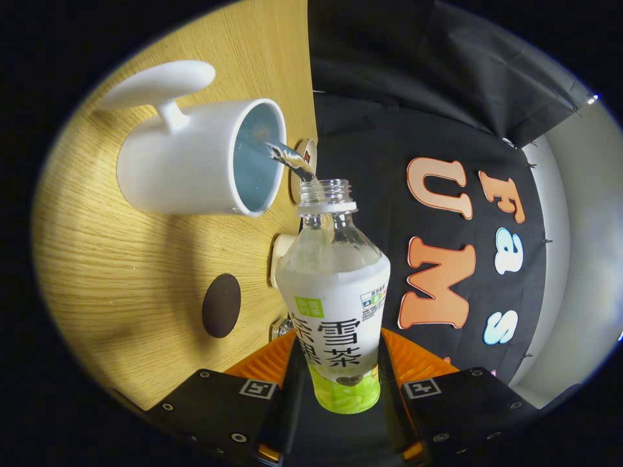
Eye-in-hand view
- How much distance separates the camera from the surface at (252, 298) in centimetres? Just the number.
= 35.4
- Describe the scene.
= A gripper with black and orange fingers holds a clear bottle and pours liquid into a white mug on a wooden surface. A dark round disc lies near the mug. Behind them, large orange and white letters hang on a black backdrop.
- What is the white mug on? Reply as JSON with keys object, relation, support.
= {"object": "white mug", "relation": "on", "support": "wooden table"}
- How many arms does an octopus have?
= Eight arms
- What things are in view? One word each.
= bottle, mug, disc, table, letters, gripper
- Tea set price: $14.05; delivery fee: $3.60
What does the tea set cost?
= $14.05
